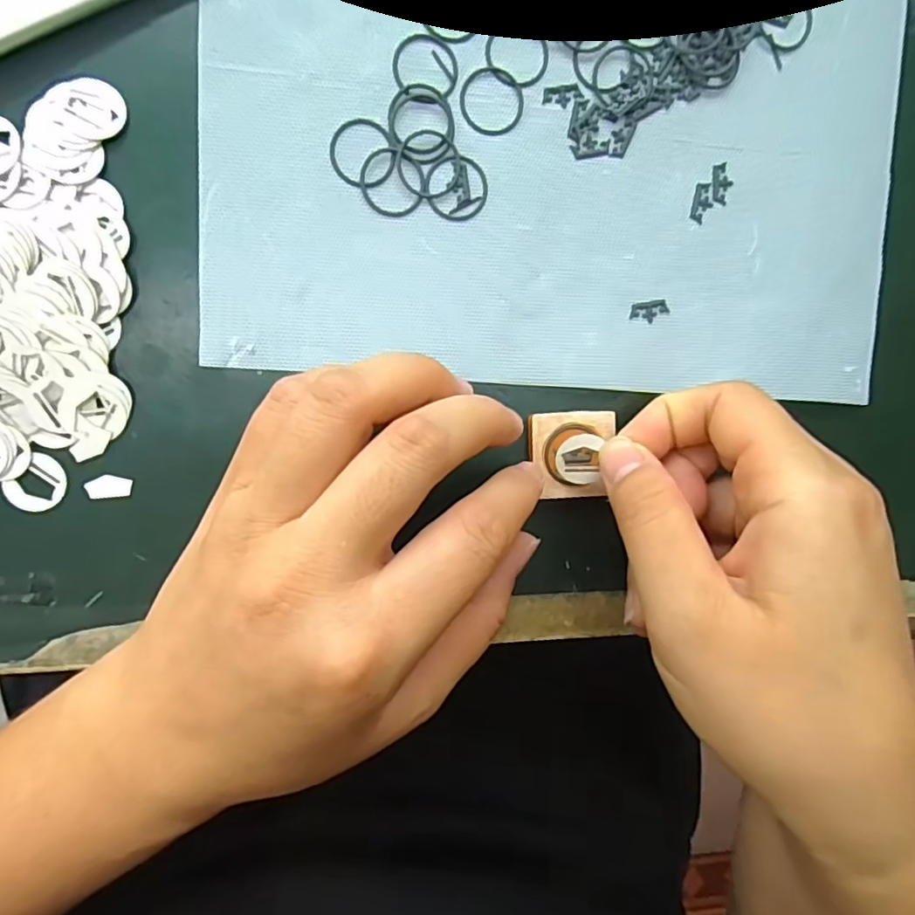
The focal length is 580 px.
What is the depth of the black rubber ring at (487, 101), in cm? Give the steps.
Endpoints: (491, 67), (491, 136)
Physical size ≈ 2.2 cm
Size in pixels = 136 - 67 = 69 px
Depth = focal length × physical size / size in pixels = 580 × 2.2 / 69 = 18.5 cm
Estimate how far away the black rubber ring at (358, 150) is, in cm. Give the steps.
Endpoints: (362, 118), (362, 190)
Physical size ≈ 2.3 cm
Size in pixels = 190 - 118 = 72 px
Depth = focal length × physical size / size in pixels = 580 × 2.3 / 72 = 18.5 cm
